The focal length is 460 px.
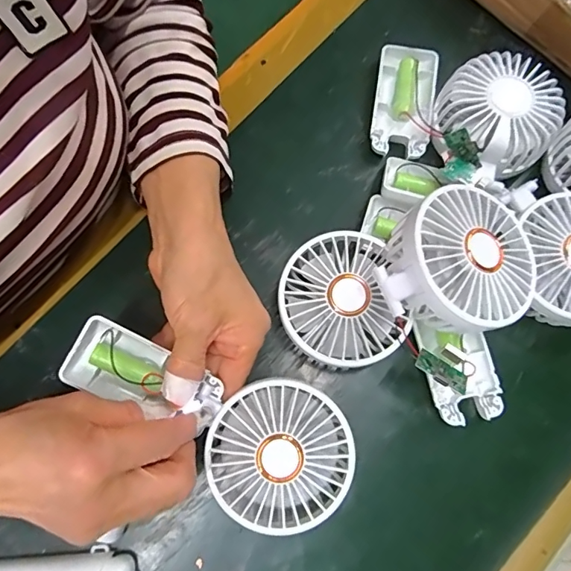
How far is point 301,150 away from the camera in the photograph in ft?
1.172

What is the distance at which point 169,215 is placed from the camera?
26.7cm

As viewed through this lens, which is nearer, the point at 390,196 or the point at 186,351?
the point at 186,351

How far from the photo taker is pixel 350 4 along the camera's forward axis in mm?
397

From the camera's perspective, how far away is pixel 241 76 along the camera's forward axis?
37.1 centimetres

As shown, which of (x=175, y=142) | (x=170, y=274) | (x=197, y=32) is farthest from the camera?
(x=197, y=32)

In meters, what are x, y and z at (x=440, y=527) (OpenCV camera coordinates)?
(0.100, 0.157, 0.297)

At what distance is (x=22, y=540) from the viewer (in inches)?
11.64

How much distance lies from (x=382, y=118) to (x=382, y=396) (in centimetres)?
21.4

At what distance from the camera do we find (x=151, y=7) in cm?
30.1

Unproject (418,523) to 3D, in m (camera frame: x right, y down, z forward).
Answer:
(0.087, 0.155, 0.298)

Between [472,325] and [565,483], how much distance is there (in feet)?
0.475

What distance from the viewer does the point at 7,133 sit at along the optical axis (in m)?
0.216

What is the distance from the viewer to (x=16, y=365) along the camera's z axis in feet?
1.034

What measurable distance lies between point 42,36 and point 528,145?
0.307m

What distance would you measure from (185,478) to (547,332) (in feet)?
0.877

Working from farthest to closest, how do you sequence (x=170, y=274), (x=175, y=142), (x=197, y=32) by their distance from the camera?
(x=197, y=32) > (x=175, y=142) > (x=170, y=274)

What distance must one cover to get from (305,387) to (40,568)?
7.86 inches

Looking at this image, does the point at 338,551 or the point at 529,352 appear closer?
the point at 338,551

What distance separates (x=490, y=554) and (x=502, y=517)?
2.4 centimetres

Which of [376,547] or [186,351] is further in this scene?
[376,547]

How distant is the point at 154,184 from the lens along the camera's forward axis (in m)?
0.286

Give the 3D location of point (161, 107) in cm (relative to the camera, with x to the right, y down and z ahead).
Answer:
(-8.0, -11.5, 29.3)
